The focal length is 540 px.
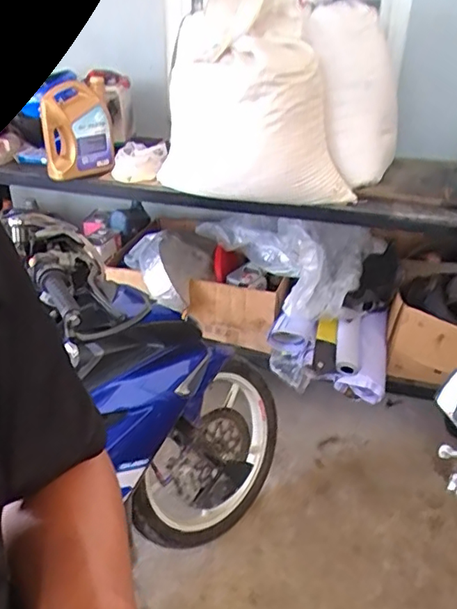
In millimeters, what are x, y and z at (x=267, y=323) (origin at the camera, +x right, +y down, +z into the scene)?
(131, 63, 1822)

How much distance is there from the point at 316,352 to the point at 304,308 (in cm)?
14.4

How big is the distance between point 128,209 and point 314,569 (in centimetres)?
160.1

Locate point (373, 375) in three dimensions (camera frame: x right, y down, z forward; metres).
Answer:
(0.440, 0.213, 1.645)

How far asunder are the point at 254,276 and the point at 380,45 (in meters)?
0.835

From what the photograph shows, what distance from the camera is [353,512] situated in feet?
5.797

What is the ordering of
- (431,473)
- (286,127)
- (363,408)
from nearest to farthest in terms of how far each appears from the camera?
(286,127) → (431,473) → (363,408)

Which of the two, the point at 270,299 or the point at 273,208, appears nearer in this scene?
the point at 273,208

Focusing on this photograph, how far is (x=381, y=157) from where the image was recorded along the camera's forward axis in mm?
1668

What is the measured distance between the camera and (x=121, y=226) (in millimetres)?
2312

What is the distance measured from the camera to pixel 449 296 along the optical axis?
1.903 metres

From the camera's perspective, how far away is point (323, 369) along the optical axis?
1685 millimetres

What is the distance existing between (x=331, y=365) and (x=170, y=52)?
62.01 inches

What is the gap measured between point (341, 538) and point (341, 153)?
1.237 m

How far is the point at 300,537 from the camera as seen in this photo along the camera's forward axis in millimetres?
1663

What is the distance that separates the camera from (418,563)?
5.190ft

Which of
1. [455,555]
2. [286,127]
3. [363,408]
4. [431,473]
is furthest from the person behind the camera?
[363,408]

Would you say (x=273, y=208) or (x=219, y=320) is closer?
(x=273, y=208)

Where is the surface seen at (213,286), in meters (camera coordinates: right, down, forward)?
(-0.050, -0.064, 1.871)

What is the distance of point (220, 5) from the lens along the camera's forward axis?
4.337 feet

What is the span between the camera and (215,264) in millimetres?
2004

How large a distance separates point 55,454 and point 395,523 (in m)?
1.604

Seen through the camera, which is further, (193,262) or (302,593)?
(193,262)
